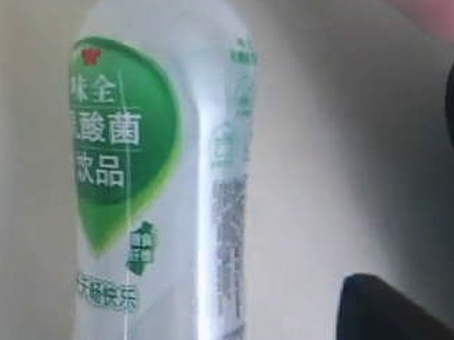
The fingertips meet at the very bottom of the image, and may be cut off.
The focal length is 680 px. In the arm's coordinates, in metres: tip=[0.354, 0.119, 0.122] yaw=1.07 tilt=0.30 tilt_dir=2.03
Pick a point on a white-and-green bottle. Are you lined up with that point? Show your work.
White-and-green bottle: at (146, 190)
Going straight down, the gripper lands at: (90, 207)
Gap right in the image ≈ 0.015 m
Gap up in the image ≈ 0.007 m
Image right, in the arm's axes = (cos(yaw), sin(yaw)) = (cos(1.07), sin(1.07)) = (0.480, 0.877)
Image up, in the arm's axes = (-sin(yaw), cos(yaw)) = (-0.877, 0.480)
Move = gap right · image right + gap up · image up = 0.015 · (0.480, 0.877) + 0.007 · (-0.877, 0.480) = (0.001, 0.017) m
Target = tip + move = (0.354, 0.119) + (0.001, 0.017) = (0.355, 0.136) m
Length of the move = √(0.001² + 0.017²) = 0.017 m
Lined up (within 0.02 m)? 0.017 < 0.02, so yes
